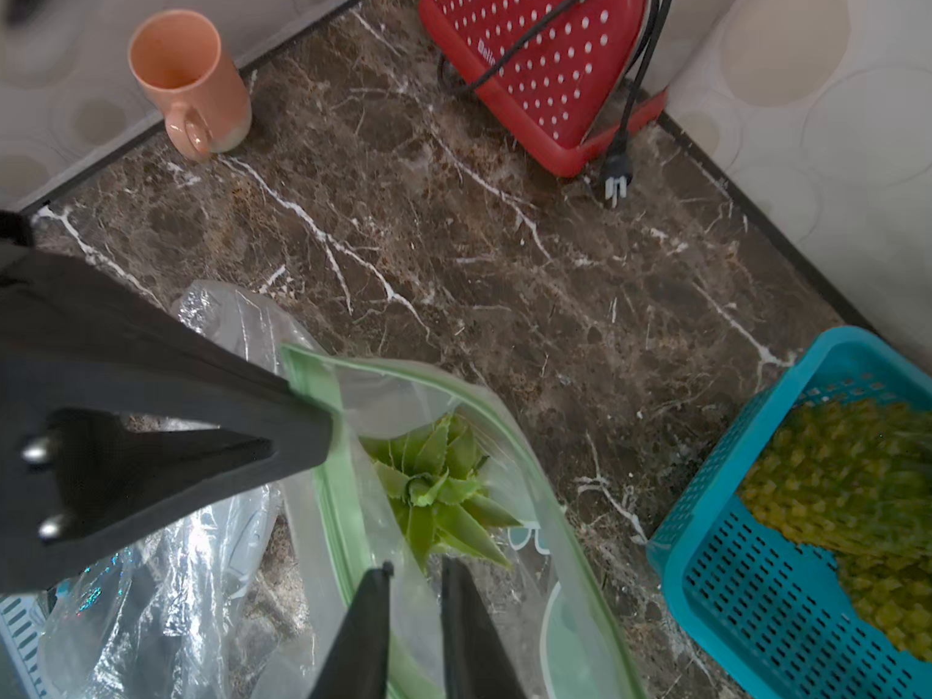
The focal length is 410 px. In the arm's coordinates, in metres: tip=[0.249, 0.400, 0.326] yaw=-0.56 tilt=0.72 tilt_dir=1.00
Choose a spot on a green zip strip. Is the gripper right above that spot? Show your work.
Green zip strip: pixel (350, 559)
Going straight down, the gripper lands at: (414, 500)
Gap right in the image ~ -0.021 m
Gap up in the image ~ -0.001 m
Image right, in the arm's axes = (cos(yaw), sin(yaw)) = (cos(-0.56), sin(-0.56)) = (0.847, -0.531)
Image up, in the arm's axes = (-sin(yaw), cos(yaw)) = (0.531, 0.847)
Move = gap right * image right + gap up * image up = -0.021 * (0.847, -0.531) + (-0.001) * (0.531, 0.847) = (-0.018, 0.010) m
New position = tip + move = (0.249, 0.400) + (-0.018, 0.010) = (0.231, 0.410) m
Length of the move = sqrt((-0.018)**2 + 0.010**2) = 0.021 m
Lined up (within 0.02 m)? 0.021 >= 0.02, so no
